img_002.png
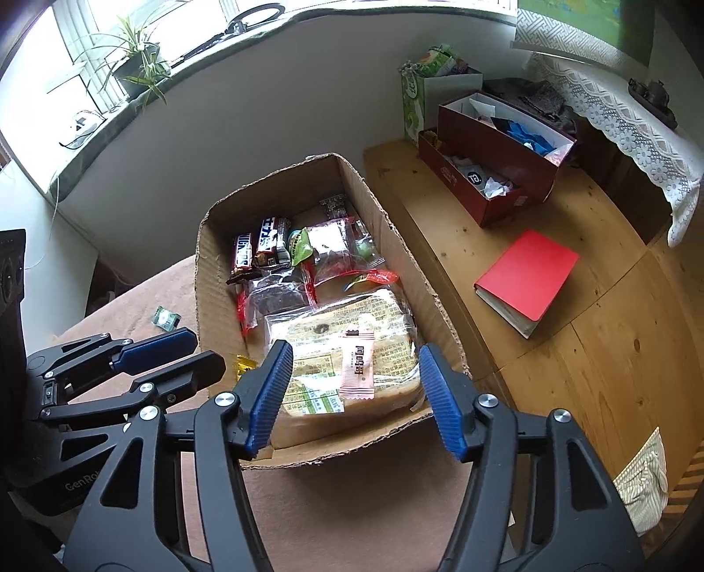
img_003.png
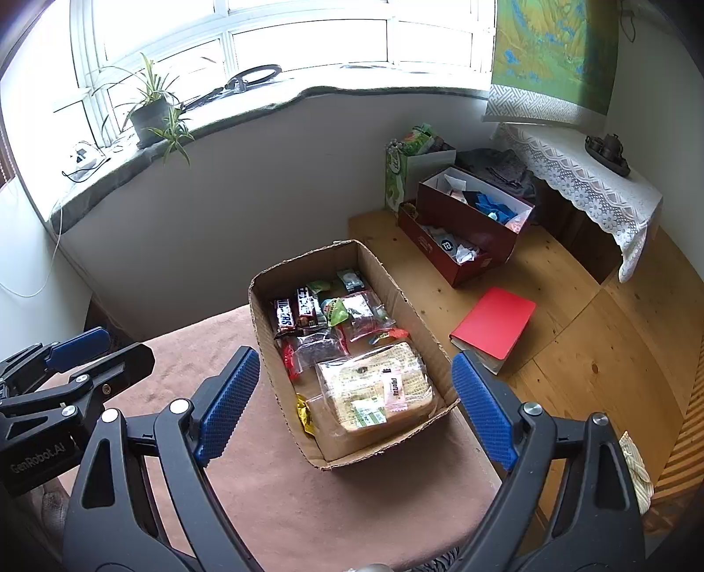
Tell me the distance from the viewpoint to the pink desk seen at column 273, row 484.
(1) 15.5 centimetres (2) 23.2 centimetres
2
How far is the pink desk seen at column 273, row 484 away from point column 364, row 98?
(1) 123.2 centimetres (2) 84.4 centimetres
2
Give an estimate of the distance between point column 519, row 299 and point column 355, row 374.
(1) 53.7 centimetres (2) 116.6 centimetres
1
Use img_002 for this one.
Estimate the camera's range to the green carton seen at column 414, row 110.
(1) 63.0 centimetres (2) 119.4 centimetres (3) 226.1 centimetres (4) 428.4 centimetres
1
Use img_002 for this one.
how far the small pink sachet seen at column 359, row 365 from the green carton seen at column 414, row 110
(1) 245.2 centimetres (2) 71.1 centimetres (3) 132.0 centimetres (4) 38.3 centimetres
2
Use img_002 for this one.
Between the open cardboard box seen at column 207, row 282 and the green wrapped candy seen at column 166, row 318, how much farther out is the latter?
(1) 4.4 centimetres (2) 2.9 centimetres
1
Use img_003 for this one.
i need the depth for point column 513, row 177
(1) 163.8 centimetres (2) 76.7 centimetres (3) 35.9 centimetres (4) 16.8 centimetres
2
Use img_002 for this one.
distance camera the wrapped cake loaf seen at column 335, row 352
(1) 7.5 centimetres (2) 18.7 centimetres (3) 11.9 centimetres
2
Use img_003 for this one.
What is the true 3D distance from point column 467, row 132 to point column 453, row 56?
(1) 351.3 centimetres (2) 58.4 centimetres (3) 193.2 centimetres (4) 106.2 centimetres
4
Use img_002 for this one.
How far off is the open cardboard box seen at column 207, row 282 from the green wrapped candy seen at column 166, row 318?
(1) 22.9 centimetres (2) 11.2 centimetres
2
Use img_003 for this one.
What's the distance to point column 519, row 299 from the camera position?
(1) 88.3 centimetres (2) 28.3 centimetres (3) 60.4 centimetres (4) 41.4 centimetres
3
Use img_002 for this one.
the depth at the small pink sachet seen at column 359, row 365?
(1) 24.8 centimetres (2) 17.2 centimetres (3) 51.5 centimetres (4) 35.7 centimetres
2
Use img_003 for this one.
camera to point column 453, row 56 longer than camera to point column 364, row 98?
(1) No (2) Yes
2
